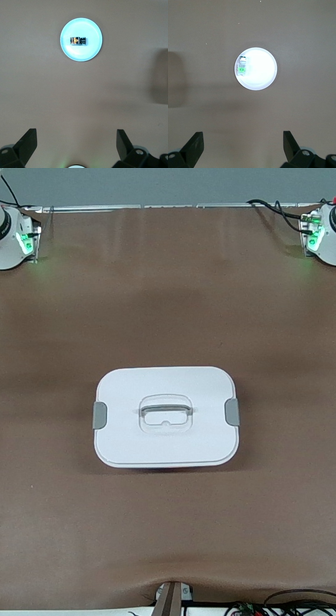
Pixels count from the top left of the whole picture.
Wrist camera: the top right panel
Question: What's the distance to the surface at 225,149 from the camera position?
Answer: 25.7 in

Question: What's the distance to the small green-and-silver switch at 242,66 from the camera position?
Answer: 22.6 in

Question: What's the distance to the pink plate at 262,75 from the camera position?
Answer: 23.7 in

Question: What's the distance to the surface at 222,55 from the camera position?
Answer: 23.6 in

